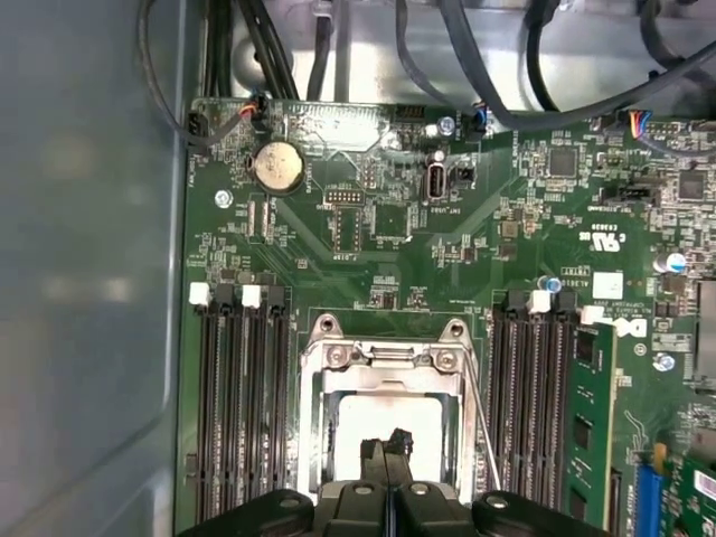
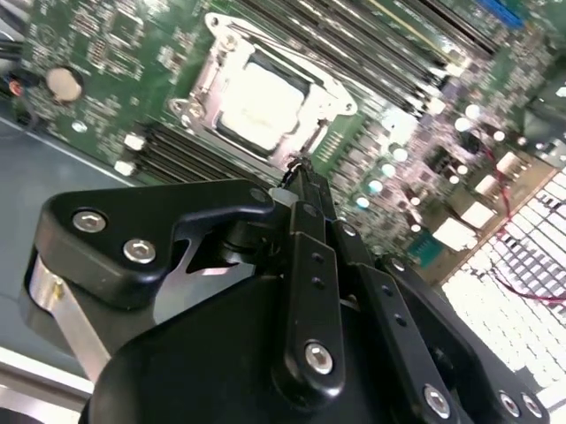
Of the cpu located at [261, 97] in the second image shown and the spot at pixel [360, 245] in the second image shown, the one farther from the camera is the cpu located at [261, 97] in the second image shown.
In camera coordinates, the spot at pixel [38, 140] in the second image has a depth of 9.1 inches.
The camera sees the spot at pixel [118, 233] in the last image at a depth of 2.9 inches.
